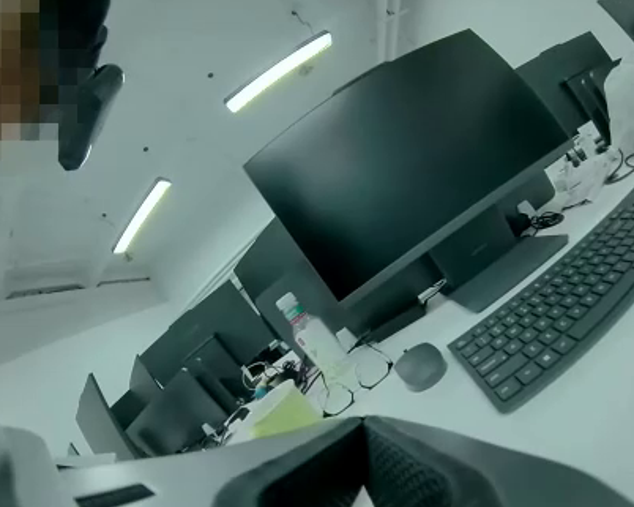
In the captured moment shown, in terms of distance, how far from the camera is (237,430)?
1.841 ft

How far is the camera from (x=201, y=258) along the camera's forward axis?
380.5 centimetres

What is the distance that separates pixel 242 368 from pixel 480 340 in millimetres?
916

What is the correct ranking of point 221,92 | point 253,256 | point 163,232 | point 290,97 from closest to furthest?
1. point 253,256
2. point 221,92
3. point 290,97
4. point 163,232

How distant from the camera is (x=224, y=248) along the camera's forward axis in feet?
12.091

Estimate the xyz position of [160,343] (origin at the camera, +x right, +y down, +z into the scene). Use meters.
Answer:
(-0.672, 0.345, 0.901)

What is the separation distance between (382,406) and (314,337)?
0.232m

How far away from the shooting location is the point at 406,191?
0.360 m

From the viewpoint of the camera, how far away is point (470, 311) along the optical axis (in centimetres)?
30.7

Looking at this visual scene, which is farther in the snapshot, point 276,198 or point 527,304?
point 276,198

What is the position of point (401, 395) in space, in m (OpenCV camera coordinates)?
(0.099, 0.174, 0.247)

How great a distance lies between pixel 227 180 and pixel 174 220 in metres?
1.086

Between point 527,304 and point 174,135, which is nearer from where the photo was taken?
point 527,304

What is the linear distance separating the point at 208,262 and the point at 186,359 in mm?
3142

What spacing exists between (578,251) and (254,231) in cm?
358.7

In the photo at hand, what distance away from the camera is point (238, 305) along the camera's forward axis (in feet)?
3.204

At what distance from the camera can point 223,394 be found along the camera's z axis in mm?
720

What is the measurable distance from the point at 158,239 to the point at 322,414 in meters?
4.424

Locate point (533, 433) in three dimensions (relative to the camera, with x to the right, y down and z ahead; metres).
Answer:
(0.142, 0.118, 0.088)

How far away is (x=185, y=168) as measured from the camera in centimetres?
308.3

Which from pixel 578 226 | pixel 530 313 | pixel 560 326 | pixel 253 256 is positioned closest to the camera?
pixel 560 326

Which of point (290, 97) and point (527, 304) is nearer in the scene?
point (527, 304)

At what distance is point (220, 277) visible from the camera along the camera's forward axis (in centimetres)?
353.9
